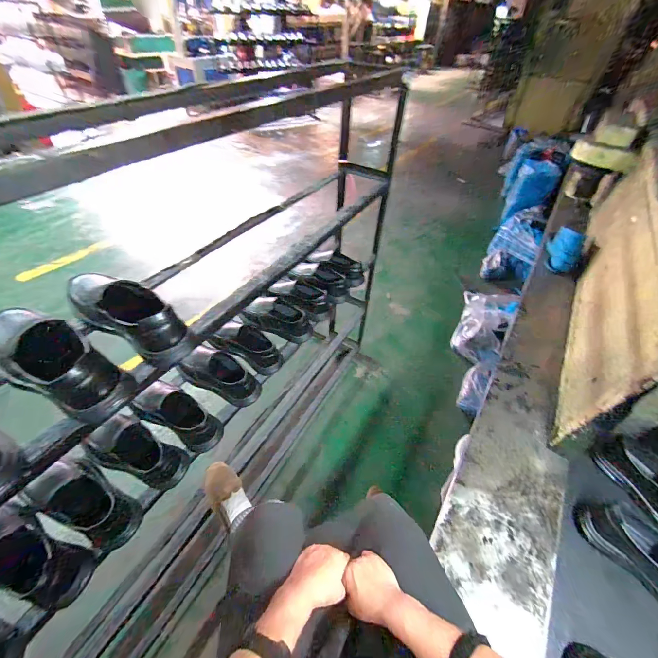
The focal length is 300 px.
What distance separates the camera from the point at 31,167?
285 millimetres

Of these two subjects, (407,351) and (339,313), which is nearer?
(339,313)

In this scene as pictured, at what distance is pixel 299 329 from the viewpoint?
3.057ft

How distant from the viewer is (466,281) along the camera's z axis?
2514 millimetres

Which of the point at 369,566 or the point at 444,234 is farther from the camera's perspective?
the point at 444,234

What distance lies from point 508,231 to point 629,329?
1973 millimetres

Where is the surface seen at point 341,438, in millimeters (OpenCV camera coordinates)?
(63, 571, 1578)

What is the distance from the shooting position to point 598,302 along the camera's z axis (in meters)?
0.874

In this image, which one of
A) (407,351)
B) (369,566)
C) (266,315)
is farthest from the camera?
(407,351)

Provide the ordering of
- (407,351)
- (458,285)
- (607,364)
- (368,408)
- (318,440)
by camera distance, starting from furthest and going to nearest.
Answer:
(458,285) > (407,351) > (368,408) > (318,440) > (607,364)

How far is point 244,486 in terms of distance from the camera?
1217 mm

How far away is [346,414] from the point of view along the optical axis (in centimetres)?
162.1

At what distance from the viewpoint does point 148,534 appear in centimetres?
121.7

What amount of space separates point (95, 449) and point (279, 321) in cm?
52.1

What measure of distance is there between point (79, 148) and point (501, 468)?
908 millimetres

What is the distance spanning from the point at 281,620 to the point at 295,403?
1.027m

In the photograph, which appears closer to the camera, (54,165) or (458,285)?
(54,165)

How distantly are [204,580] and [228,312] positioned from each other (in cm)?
106.6

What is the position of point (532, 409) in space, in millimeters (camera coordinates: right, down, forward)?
(533, 212, 790)

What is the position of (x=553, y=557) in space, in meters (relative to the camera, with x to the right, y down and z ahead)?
(0.432, 0.440, 0.578)

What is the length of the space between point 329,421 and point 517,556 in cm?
103.9

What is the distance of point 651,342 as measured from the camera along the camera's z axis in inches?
22.10

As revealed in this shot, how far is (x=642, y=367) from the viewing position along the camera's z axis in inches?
21.34
